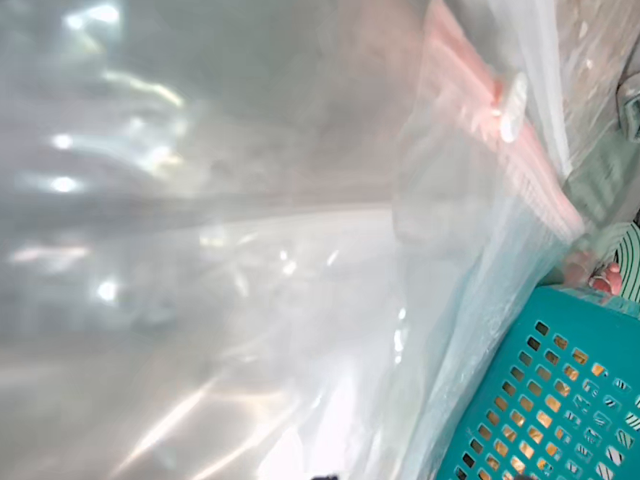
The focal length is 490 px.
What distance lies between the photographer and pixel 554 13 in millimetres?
130

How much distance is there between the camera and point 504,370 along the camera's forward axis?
0.961 feet

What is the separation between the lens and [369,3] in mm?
79

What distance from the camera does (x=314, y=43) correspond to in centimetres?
7.6

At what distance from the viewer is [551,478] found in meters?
0.261

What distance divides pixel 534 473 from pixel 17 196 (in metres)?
0.293

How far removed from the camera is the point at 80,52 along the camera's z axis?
0.058 m

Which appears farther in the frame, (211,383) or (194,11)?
(211,383)

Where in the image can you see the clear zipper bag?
(114, 225)

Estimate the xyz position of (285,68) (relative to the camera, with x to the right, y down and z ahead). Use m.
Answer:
(-0.005, -0.024, 0.076)

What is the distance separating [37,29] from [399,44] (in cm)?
5.6

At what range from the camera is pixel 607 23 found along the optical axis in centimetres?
16.8

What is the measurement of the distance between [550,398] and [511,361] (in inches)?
1.23

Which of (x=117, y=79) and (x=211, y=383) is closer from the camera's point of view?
(x=117, y=79)

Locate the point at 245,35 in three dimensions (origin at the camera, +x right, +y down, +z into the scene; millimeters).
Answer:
(-9, -26, 68)

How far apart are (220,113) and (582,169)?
0.244 metres

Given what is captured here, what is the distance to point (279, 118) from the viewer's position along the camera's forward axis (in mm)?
80
